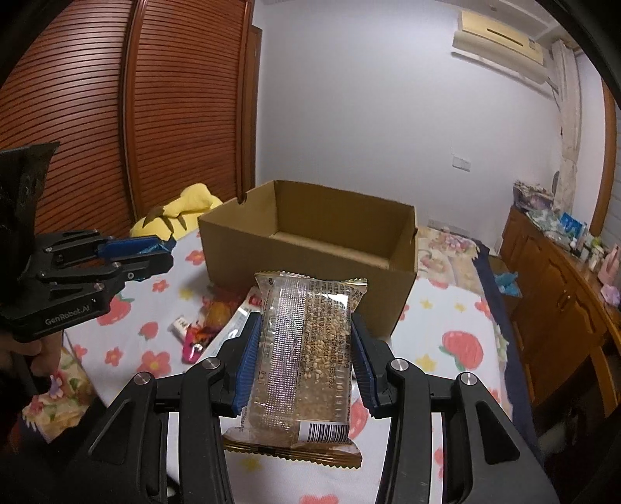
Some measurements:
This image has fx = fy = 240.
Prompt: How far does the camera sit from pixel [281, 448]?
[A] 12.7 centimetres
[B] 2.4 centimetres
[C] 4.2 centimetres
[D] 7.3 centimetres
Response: D

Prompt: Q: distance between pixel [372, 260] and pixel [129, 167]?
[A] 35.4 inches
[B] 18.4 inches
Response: A

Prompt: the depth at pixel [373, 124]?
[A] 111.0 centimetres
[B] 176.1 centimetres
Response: B

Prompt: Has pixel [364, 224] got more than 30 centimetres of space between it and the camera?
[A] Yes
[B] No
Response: A

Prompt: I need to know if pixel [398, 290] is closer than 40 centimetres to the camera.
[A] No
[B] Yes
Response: B

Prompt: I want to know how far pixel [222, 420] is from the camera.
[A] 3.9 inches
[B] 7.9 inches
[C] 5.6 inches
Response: B

